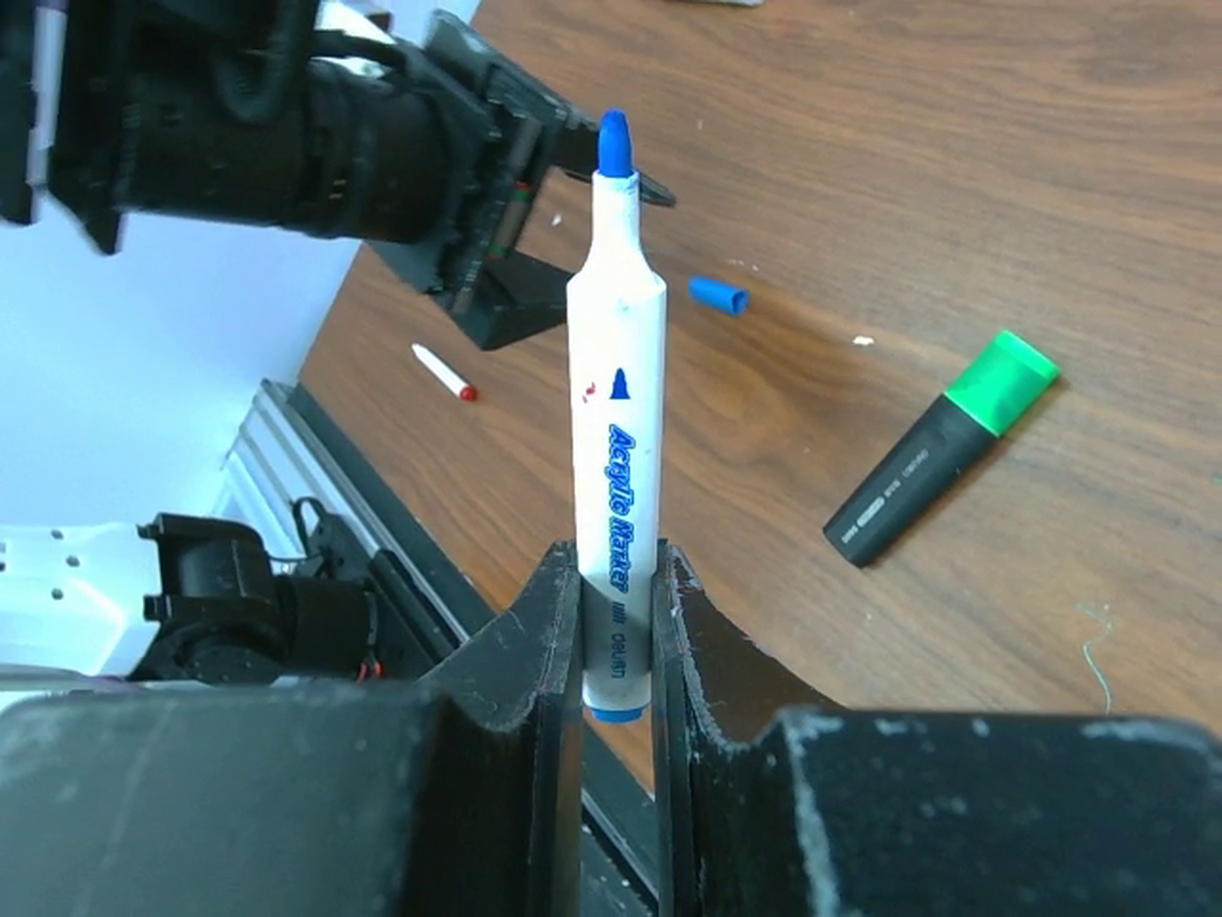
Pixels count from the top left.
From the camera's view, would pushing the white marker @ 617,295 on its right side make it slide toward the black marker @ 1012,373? no
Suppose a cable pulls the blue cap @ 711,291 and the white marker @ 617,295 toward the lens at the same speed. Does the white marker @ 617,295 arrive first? yes
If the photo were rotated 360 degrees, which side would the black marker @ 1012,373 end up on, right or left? right
